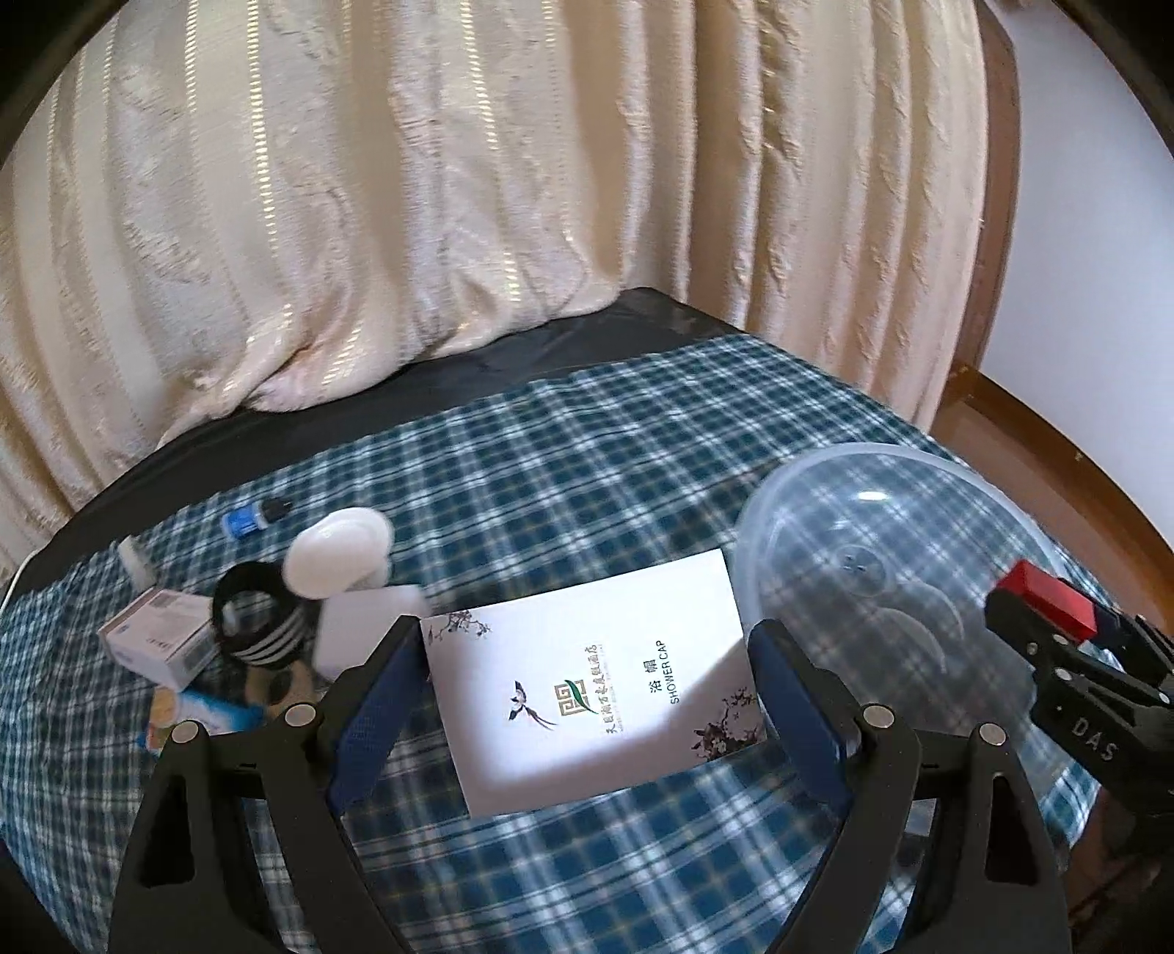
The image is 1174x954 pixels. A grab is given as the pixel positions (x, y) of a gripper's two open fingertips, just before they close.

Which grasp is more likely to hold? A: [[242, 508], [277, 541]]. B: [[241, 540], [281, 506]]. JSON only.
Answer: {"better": "A", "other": "too_narrow"}

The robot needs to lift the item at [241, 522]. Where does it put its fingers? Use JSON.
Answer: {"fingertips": [[221, 536], [303, 504]]}

